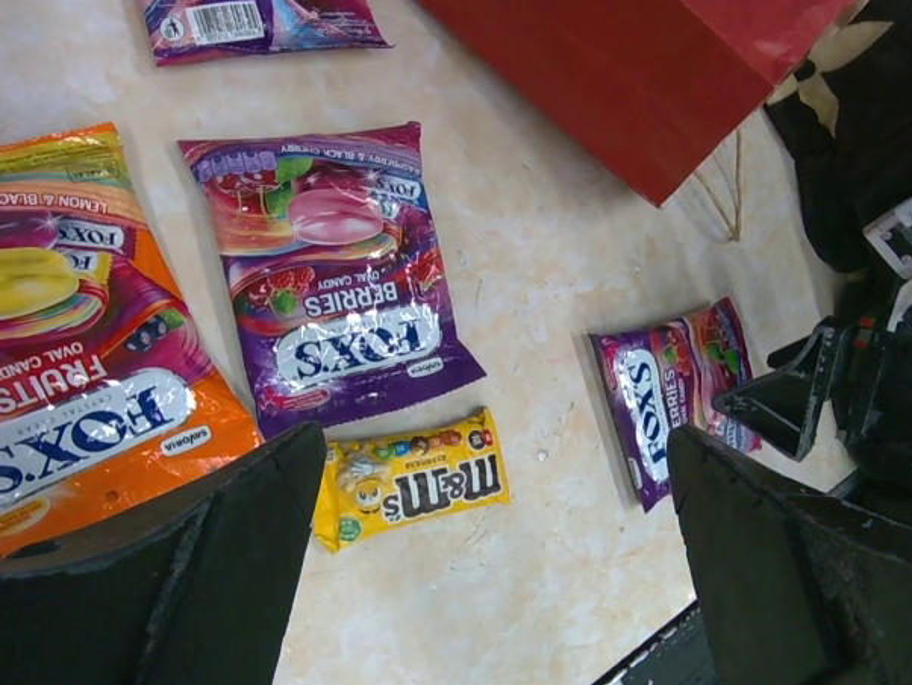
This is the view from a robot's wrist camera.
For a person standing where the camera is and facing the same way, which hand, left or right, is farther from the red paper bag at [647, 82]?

left

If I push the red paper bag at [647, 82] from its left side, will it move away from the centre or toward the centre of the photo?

away from the centre

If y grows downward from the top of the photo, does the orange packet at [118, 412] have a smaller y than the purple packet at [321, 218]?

no

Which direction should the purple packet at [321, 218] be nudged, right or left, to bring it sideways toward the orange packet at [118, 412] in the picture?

left

